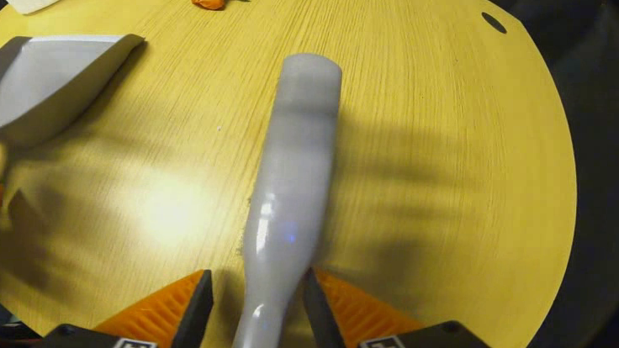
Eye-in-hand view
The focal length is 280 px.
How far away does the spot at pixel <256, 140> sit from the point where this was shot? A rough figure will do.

The camera is 18 cm from the spot at pixel <256, 140>.

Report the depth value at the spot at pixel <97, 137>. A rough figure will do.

Depth: 16 cm.

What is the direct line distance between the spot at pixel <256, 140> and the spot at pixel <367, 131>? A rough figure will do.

Roughly 8 cm in a straight line.

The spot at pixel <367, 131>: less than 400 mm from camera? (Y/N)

Y.

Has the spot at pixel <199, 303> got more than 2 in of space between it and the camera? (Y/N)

Y.

